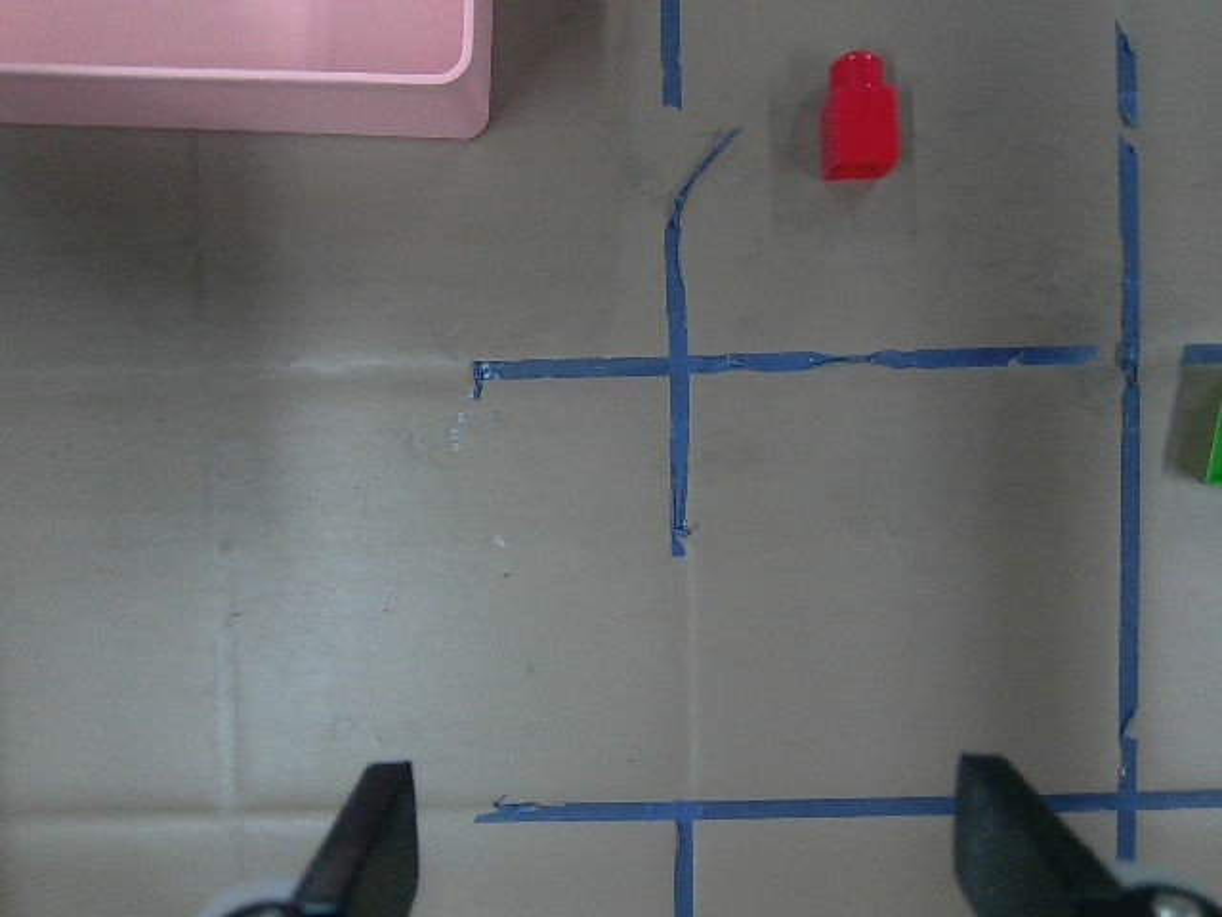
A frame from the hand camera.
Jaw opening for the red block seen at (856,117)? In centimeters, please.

Approximately 3.7cm.

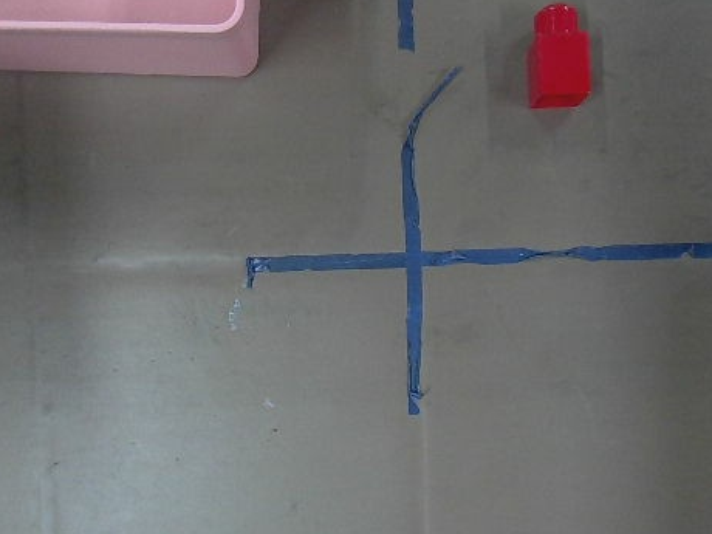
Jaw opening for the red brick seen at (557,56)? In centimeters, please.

Approximately 3.7cm.

